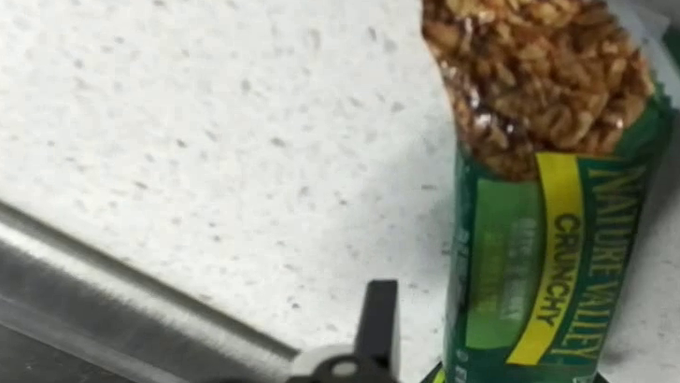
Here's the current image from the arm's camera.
Query: What's the 3D distance the white speckled countertop @ <205, 92> to the surface at <402, 217>? Use a full sentence.
Result: The distance from the white speckled countertop @ <205, 92> to the surface at <402, 217> is 55 mm.
Query: Find which of the surface at <402, 217> and the surface at <199, 319> lies farther from the camera. Use a full sentence.
Result: Of the surface at <402, 217> and the surface at <199, 319>, the camera is farther from the surface at <199, 319>.
Query: what's the real distance the surface at <397, 161> to the surface at <92, 3>
Use a full sentence.
Result: distance from the surface at <397, 161> to the surface at <92, 3> is roughly 70 mm
Query: What is the Euclidean distance between the surface at <22, 278> and the surface at <199, 319>? Use a full sentence.
Result: The direct distance between the surface at <22, 278> and the surface at <199, 319> works out to 47 mm.
Query: I'd like the distance from the camera to the white speckled countertop @ <205, 92>. Use a full sentence.
Result: In this image, the depth of the white speckled countertop @ <205, 92> is roughly 155 mm.
Query: How far is the surface at <397, 161> from me, looking through this camera? Use a full sentence.
Result: The surface at <397, 161> sits 161 mm from the camera.
